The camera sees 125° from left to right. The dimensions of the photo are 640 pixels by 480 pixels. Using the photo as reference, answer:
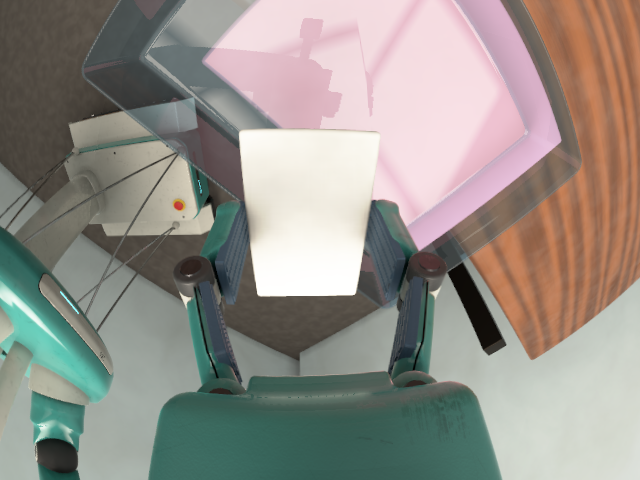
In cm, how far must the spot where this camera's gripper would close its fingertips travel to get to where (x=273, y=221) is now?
1.9

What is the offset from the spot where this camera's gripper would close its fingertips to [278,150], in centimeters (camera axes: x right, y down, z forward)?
(-1.2, -3.5, -1.8)

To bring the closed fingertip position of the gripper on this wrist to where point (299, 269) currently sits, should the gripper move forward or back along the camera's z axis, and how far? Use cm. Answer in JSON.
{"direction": "forward", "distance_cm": 2.4}

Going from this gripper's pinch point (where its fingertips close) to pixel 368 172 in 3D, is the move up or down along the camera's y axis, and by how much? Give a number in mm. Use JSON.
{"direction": "up", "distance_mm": 27}

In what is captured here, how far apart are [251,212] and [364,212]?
0.177ft

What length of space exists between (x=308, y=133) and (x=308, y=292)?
0.094 metres

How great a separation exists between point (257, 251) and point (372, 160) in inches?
2.92

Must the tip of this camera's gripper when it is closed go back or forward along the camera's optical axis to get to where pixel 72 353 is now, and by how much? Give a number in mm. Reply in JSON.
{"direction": "forward", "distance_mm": 211}

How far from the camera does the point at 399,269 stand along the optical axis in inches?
4.28

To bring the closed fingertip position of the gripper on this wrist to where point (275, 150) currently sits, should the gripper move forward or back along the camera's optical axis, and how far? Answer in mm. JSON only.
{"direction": "back", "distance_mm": 18}

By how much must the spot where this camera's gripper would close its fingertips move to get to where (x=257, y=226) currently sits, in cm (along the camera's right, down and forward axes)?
(-2.5, -0.4, 0.5)

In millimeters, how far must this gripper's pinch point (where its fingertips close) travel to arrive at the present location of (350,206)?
24

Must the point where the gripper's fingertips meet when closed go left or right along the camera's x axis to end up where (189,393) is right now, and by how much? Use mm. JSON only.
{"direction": "left", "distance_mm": 22}

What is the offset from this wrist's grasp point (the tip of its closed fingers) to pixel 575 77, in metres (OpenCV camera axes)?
(0.317, -0.195, 0.084)

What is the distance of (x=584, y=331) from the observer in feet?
2.402

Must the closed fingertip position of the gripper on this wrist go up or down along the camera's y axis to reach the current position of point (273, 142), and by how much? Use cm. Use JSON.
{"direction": "up", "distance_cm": 3.8}

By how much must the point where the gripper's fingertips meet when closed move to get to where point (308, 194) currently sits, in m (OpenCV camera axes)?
(0.000, -0.018, -0.004)

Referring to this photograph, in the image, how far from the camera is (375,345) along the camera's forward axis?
57.86 inches

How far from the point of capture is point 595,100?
0.767 ft

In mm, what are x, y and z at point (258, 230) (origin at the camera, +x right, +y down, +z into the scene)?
(-30, -5, 143)
